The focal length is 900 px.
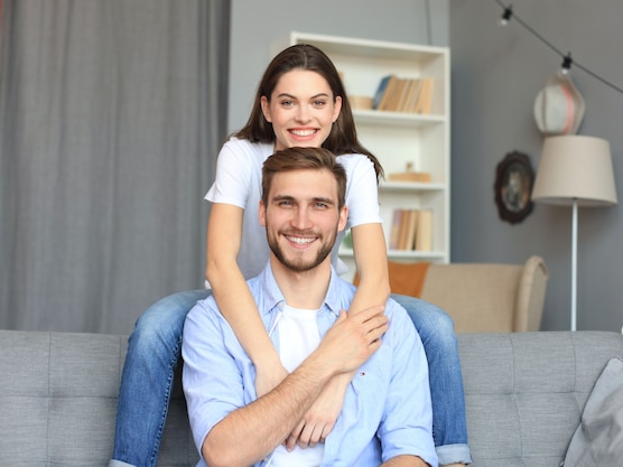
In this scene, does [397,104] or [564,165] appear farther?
[397,104]

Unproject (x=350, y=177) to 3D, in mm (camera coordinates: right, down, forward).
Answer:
(92, -134, 2137)

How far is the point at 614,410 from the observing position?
207 cm

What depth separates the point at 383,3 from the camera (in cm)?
523

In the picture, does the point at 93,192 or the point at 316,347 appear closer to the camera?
the point at 316,347

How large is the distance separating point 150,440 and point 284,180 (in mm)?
611

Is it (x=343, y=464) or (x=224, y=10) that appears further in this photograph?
(x=224, y=10)

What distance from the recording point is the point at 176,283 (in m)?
4.70

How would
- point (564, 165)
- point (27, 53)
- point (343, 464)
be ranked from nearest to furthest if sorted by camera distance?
point (343, 464) < point (564, 165) < point (27, 53)

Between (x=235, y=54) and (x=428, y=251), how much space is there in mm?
1511

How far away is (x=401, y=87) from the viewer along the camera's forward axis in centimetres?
495

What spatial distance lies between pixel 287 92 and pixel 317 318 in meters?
0.55

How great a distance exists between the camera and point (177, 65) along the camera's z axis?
4.73 metres

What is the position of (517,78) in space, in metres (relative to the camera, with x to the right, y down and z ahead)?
(1.05, -0.79, 4.60)

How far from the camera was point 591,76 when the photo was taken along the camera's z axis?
13.1ft

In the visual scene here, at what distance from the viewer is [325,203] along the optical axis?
1910mm

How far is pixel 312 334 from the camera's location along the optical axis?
1.95 metres

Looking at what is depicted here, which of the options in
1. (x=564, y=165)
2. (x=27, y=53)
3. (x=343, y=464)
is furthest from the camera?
(x=27, y=53)

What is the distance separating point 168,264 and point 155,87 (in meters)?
0.93

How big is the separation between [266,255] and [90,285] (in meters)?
2.56

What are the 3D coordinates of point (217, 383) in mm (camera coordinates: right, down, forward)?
(-186, 299, 1785)

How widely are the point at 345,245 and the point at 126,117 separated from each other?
4.39 ft

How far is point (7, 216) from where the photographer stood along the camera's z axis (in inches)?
178
